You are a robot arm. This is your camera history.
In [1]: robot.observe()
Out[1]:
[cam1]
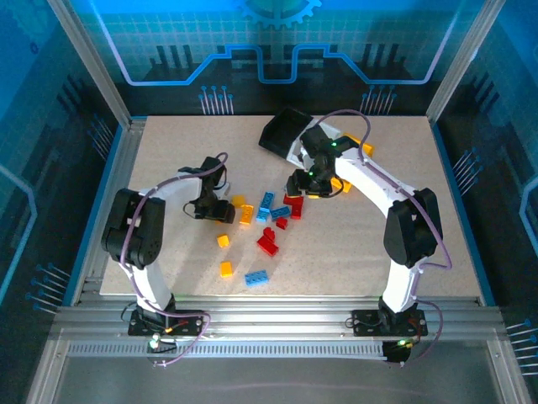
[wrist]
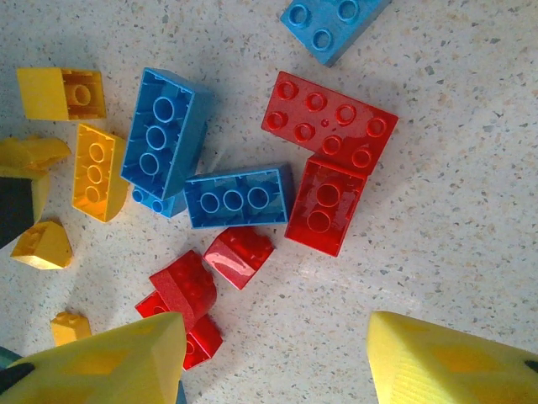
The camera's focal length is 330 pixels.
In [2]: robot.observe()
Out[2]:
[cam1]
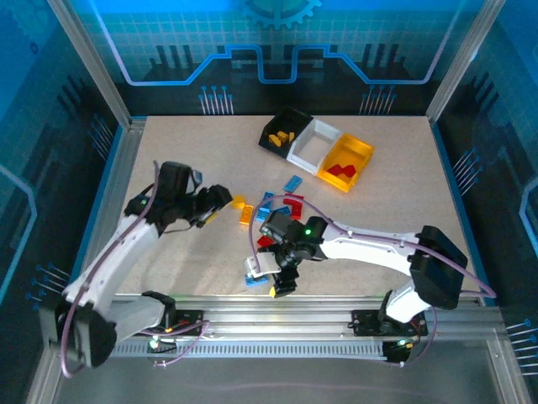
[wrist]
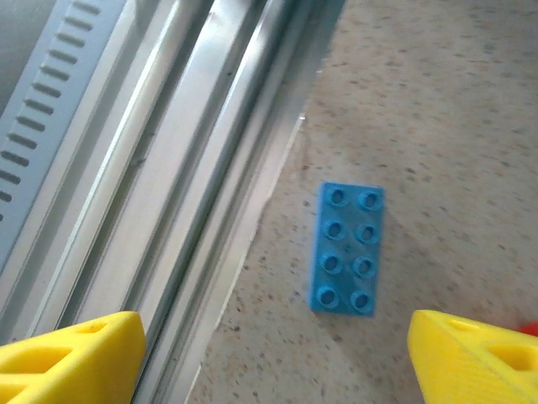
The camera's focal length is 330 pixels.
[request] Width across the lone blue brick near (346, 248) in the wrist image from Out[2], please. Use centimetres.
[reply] 3.3 cm
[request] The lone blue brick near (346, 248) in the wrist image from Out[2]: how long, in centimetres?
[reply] 6.3 cm
